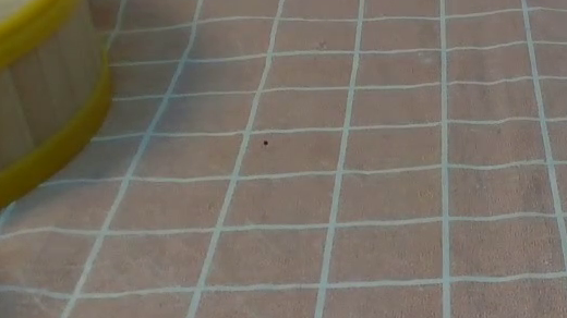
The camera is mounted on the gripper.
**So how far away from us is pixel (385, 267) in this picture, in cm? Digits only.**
38

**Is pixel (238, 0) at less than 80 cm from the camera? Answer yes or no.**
yes

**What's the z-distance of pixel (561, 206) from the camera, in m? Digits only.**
0.40

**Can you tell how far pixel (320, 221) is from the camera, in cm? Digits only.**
41

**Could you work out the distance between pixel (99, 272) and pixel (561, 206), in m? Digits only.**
0.19

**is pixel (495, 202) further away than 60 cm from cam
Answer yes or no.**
no

